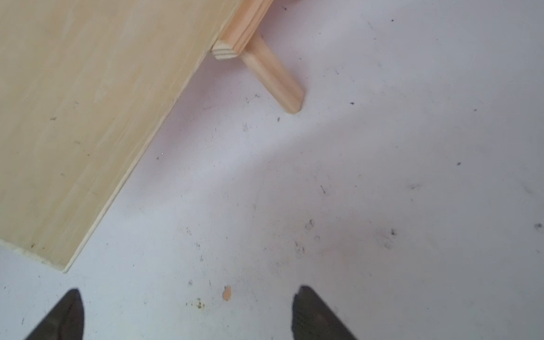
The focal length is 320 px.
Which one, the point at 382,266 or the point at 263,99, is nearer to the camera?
the point at 382,266

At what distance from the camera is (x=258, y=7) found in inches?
7.05

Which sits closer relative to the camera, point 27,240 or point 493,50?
point 27,240

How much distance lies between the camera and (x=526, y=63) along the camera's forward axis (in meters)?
0.21

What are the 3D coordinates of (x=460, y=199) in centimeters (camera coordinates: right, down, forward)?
(9.2, 1.2, 19.6)

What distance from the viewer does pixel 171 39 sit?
0.16 metres

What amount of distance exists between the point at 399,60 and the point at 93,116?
0.20m

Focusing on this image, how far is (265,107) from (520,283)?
6.42 inches

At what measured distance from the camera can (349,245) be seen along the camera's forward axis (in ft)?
0.66

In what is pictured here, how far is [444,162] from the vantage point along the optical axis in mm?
205

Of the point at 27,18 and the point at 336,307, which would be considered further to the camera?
the point at 336,307

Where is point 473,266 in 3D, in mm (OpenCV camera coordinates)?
(90, 40, 184)

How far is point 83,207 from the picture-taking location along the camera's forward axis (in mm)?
147

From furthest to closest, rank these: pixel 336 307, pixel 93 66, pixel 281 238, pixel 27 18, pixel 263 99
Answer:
1. pixel 263 99
2. pixel 281 238
3. pixel 336 307
4. pixel 93 66
5. pixel 27 18

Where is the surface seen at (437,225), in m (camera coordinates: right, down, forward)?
(0.080, 0.025, 0.195)

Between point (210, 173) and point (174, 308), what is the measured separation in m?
0.09

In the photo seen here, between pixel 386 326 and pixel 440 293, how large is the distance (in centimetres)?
2.9

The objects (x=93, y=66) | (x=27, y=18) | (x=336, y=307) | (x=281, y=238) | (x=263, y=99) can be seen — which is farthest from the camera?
(x=263, y=99)

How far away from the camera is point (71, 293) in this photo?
0.279 feet

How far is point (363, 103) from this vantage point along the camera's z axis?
9.17 inches

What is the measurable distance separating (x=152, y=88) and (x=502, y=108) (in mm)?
192

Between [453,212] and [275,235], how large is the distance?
93mm

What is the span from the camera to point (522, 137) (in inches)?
7.88
